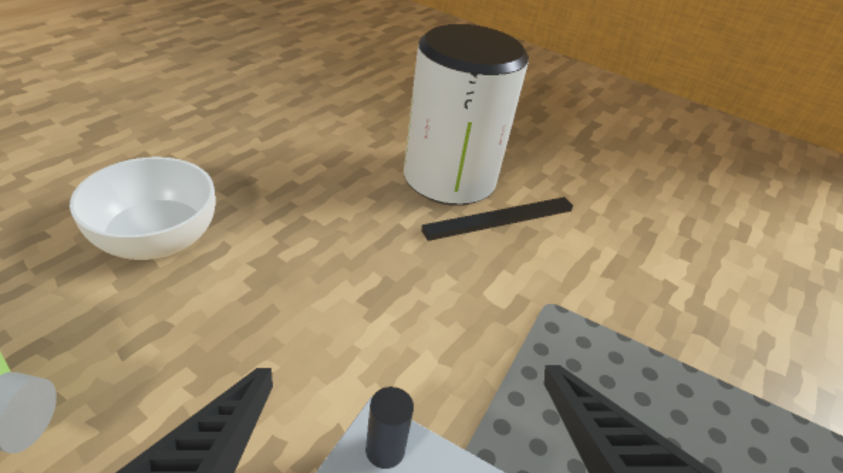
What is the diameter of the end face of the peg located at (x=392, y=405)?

1.6 cm

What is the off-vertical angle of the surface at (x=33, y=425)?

0 deg

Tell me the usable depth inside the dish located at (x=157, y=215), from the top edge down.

2.7 cm

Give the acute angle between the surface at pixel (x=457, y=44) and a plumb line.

90 deg

